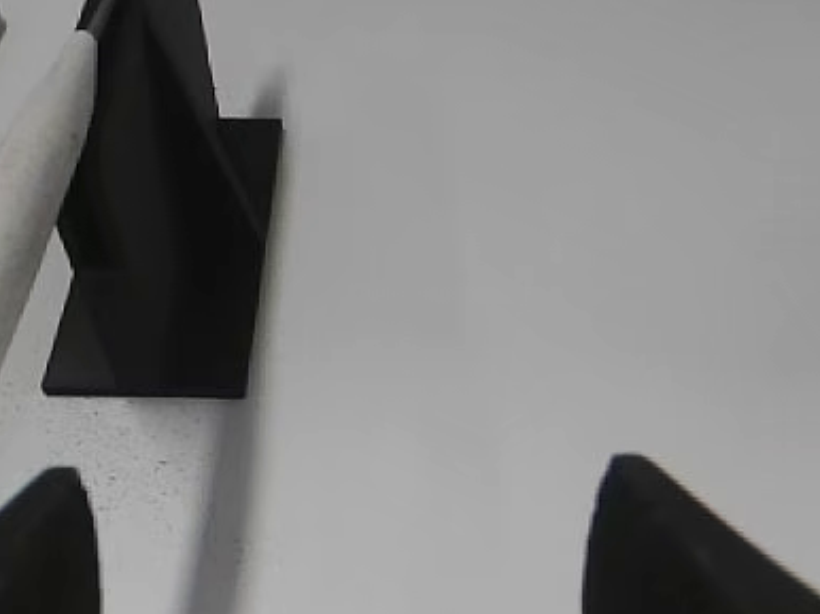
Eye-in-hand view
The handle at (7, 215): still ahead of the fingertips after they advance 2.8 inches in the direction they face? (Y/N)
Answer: Y
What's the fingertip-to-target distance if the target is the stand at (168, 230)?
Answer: Around 28.5 centimetres, I'd say.
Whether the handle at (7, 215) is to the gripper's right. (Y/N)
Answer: N
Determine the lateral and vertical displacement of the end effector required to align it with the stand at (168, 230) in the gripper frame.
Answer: It's 6.2 centimetres to the left and 5.5 centimetres down.
